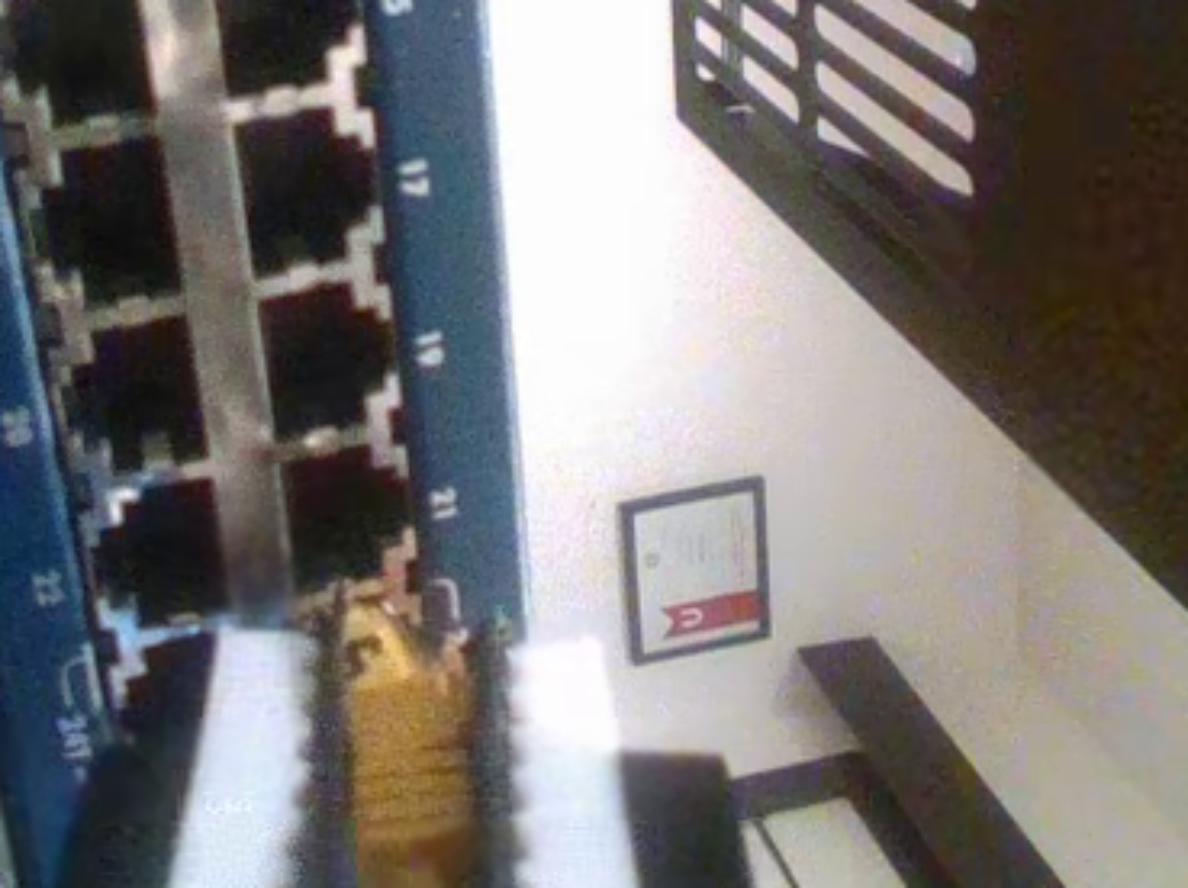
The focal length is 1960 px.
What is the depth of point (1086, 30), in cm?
34.9
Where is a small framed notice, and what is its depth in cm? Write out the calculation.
Pixel: (690, 542)
Endpoints: (626, 574), (765, 565)
Span in pixels = √((765 - 626)² + (574 - 565)²) = 139 px
True span ≈ 30.0 cm
Depth = focal length · true span / span in pixels = 1960 · 30.0 / 139 = 423.0 cm
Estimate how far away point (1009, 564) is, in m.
4.189
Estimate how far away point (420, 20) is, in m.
0.135
